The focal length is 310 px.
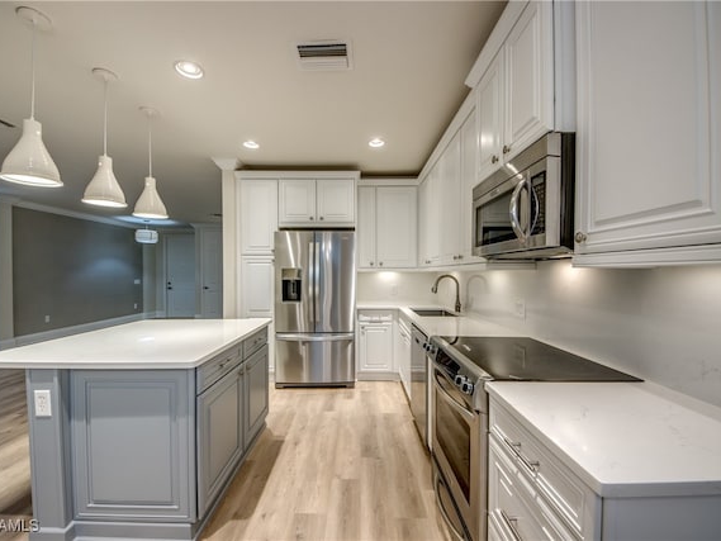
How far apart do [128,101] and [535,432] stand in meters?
3.16

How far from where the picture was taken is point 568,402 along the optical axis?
1000 mm

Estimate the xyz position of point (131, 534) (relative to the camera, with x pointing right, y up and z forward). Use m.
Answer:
(-1.15, -1.32, 1.52)

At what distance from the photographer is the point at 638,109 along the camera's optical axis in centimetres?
84

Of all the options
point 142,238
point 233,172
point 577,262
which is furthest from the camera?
point 142,238

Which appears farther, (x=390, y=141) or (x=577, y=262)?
(x=390, y=141)

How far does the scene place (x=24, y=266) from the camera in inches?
212

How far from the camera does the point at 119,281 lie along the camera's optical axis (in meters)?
7.66

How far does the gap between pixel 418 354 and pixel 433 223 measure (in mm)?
1334

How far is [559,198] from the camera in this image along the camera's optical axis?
42.8 inches

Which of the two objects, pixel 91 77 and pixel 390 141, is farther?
pixel 390 141

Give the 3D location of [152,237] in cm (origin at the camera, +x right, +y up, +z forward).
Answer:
(-430, 68, 629)

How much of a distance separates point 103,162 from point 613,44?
8.71ft

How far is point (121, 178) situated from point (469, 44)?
14.8 ft

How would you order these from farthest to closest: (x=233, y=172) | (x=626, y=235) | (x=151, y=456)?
(x=233, y=172) → (x=151, y=456) → (x=626, y=235)

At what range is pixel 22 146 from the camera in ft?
5.02

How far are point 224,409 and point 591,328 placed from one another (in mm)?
1974

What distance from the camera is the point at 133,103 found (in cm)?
231

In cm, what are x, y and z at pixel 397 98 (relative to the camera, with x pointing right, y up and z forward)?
(27, 128, 228)

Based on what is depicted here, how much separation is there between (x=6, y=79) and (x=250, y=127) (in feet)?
5.02

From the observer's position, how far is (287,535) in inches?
62.5

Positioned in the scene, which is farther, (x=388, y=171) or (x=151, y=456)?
(x=388, y=171)

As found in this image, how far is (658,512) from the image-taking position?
66 centimetres
